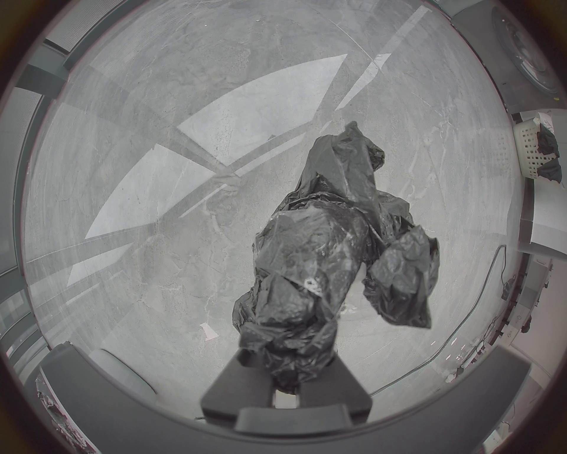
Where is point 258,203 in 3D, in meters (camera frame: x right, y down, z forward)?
(-0.020, -0.019, 0.122)

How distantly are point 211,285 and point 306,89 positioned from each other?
0.201m

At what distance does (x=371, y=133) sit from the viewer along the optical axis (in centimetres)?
11.8

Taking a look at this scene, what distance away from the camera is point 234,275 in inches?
5.11

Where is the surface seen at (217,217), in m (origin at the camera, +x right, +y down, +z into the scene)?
(-0.055, -0.007, 0.121)

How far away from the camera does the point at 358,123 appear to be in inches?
4.52

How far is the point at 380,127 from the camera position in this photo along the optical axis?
117mm

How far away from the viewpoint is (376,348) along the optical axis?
0.162 meters

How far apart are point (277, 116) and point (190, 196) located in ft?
0.325

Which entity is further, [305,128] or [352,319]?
[352,319]

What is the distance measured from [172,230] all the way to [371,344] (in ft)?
0.899

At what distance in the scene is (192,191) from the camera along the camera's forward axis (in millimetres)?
116

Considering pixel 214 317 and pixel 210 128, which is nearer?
pixel 210 128

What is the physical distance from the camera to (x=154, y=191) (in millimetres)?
112

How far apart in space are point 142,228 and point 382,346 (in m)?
0.335

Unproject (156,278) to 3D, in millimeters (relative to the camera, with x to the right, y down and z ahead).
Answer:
(-130, 53, 125)

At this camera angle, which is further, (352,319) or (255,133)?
(352,319)

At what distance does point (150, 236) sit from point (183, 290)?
0.205 ft

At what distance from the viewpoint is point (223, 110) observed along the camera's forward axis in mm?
106

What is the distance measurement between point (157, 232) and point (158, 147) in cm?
7.9

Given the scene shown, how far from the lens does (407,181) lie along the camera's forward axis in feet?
0.416
